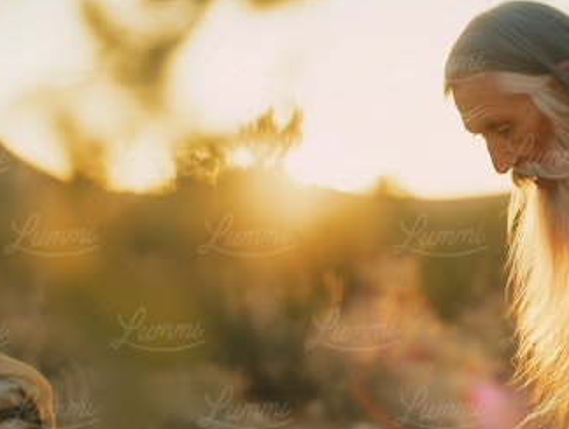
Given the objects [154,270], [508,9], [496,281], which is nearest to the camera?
[508,9]

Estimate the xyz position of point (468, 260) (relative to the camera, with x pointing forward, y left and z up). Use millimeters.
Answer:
(13439, -2362, -588)

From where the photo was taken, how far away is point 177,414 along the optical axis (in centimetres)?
739

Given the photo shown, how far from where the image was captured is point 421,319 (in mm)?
11048

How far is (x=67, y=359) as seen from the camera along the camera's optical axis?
272 inches

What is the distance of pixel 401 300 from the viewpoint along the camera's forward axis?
39.0 ft

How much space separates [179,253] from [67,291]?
2979 mm

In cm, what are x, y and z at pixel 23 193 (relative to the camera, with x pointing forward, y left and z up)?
(1234, 311, 25)

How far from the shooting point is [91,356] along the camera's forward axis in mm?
7208

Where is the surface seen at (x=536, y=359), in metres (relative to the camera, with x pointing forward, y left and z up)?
(2.66, -0.64, -0.37)

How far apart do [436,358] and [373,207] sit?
26.2 ft

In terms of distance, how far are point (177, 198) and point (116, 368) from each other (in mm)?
5284

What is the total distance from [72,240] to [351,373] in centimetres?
320

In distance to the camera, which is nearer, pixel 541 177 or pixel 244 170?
pixel 541 177

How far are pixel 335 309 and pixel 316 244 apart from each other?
3.03m

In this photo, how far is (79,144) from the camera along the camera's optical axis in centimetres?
794

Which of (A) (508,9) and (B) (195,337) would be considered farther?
(B) (195,337)

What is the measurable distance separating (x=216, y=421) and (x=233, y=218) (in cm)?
454

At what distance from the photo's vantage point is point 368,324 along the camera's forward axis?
10061mm

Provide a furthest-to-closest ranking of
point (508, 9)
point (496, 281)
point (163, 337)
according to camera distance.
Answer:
point (496, 281)
point (163, 337)
point (508, 9)

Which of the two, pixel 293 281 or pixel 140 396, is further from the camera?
pixel 293 281

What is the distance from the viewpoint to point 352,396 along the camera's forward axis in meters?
8.30

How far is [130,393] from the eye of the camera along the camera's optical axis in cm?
701
